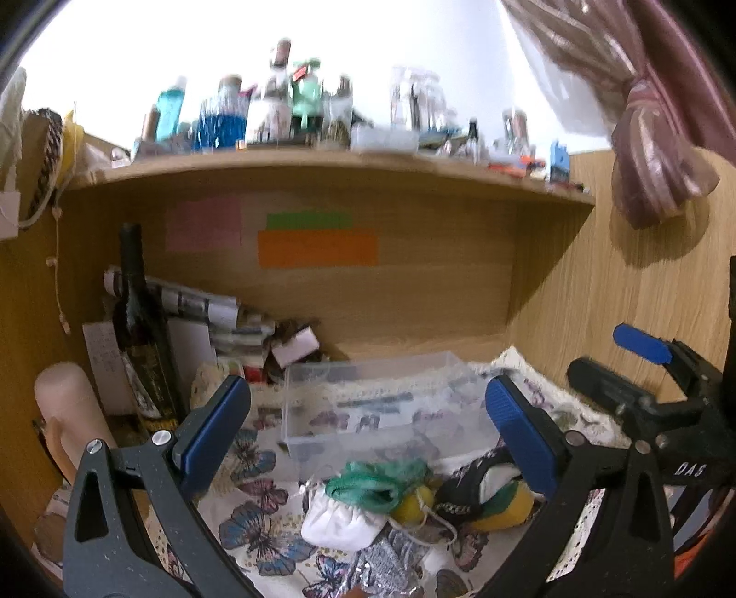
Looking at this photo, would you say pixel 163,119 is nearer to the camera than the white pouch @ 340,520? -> no
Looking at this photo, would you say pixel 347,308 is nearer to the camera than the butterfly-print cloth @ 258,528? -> no
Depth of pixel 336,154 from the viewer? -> 23.9 centimeters.
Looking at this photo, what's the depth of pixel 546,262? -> 47.3 centimeters or so.
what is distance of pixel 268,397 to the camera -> Roughly 38.3 centimeters from the viewpoint.
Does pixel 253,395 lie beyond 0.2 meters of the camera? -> yes
